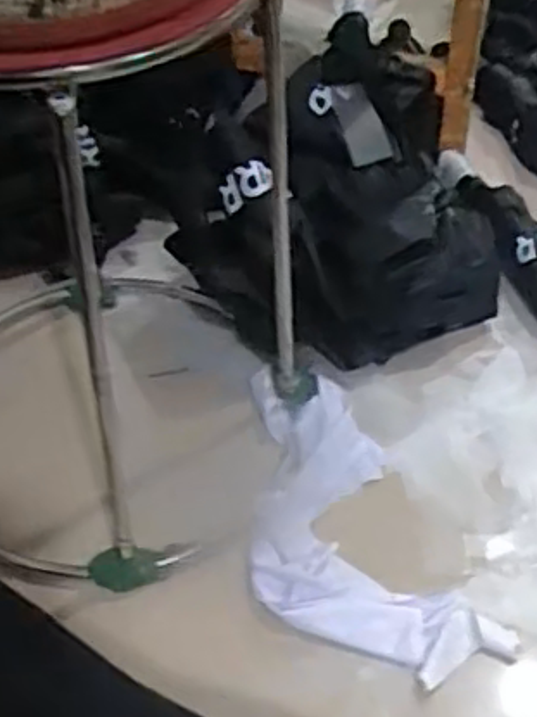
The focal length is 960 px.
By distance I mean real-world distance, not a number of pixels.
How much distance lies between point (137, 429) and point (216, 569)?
0.18 metres

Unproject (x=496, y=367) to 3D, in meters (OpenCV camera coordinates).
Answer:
(0.227, 0.010, 0.960)

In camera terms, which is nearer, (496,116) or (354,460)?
(354,460)

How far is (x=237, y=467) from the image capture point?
85.8 centimetres

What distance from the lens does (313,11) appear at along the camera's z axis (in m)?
1.49

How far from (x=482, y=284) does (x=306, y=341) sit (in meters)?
0.20

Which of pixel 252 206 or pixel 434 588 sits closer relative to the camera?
pixel 434 588

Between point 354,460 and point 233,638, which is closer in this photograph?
point 233,638

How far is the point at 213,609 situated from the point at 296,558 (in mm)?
79

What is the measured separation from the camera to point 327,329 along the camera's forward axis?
3.001 ft

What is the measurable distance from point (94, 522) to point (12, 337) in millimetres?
234

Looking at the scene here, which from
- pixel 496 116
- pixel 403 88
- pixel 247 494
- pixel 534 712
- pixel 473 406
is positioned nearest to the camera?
pixel 534 712

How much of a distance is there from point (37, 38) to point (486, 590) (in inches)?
21.60

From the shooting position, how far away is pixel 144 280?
3.405 feet

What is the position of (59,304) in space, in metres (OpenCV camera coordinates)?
(-0.220, -0.055, 1.016)

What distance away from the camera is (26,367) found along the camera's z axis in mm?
975

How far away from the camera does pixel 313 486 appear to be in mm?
844

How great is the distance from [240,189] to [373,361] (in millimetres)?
223

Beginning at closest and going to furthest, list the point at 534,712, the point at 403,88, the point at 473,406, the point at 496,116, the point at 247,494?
the point at 534,712 → the point at 247,494 → the point at 473,406 → the point at 403,88 → the point at 496,116

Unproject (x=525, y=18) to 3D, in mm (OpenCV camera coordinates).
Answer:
(338, -445, 1298)

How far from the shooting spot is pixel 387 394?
92.7cm

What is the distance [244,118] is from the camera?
1086mm

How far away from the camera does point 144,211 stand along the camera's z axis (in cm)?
109.6
